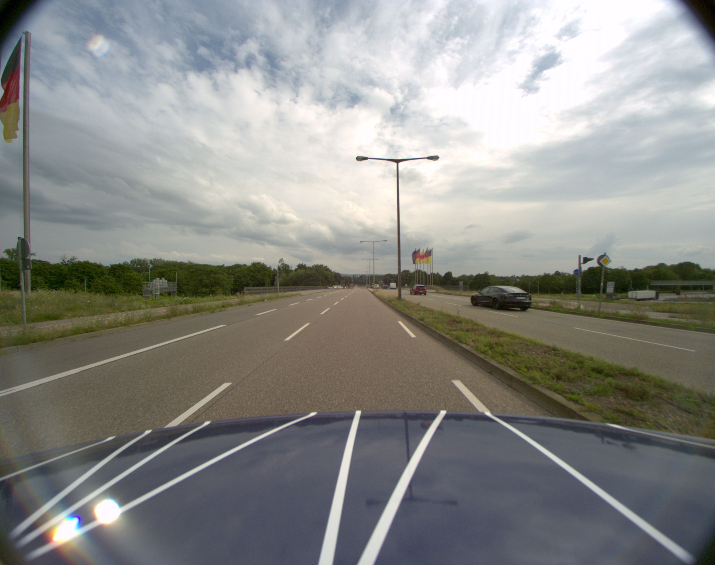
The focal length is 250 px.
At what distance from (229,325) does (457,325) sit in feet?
30.1

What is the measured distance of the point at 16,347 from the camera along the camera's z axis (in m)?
6.84

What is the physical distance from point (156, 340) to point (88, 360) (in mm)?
2101

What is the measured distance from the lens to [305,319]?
12079mm

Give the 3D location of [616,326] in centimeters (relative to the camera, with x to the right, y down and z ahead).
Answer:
(1011, 162, 987)

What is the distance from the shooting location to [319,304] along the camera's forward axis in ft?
65.8

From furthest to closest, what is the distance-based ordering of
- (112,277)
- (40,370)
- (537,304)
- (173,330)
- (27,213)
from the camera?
(112,277), (27,213), (537,304), (173,330), (40,370)

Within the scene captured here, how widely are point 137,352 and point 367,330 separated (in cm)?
658

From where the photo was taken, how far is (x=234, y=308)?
1769 cm

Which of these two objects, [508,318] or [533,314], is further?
[533,314]

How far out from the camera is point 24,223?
17.8 m

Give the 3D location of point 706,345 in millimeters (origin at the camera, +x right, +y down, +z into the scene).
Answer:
(9416, 1622, 6802)

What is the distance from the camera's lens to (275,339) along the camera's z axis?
7.73 m

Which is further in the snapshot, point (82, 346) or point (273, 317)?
point (273, 317)

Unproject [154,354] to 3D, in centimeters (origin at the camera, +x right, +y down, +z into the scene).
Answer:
(-528, 178, 648)

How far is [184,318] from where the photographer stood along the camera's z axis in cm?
1276

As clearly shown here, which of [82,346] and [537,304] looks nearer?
[82,346]

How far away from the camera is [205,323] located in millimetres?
11529

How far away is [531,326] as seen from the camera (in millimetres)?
9353

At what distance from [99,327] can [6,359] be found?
2.60m

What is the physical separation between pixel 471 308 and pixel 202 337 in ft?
48.2

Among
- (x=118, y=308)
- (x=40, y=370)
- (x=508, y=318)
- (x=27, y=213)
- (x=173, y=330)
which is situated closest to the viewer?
(x=40, y=370)

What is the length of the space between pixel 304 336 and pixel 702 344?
11.1 m
